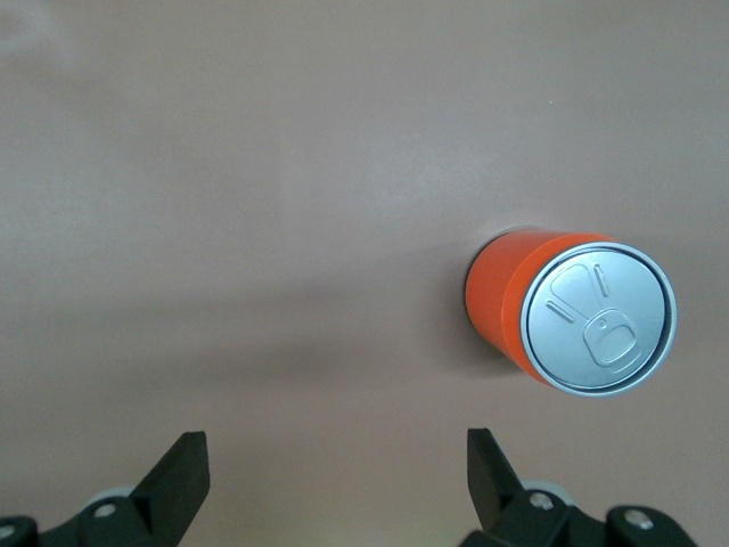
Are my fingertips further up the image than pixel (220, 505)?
yes
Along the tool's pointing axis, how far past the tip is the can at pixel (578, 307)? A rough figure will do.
29 centimeters
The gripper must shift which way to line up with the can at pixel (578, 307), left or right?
right
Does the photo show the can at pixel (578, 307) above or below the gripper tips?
above
